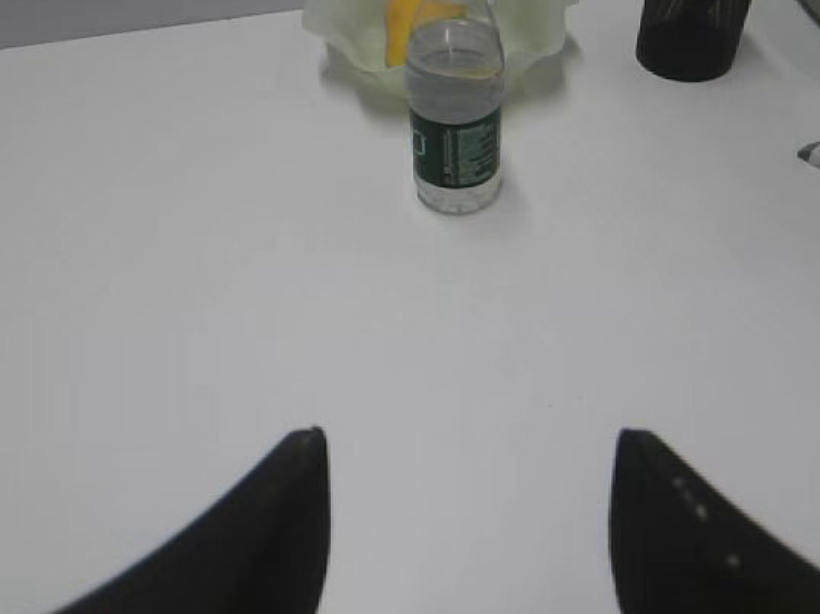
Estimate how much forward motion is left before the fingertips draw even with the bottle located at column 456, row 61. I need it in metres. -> About 0.337 metres.
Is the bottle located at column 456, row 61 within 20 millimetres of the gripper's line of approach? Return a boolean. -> False
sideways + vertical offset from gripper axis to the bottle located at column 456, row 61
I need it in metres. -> Left 0.002 metres, up 0.037 metres.
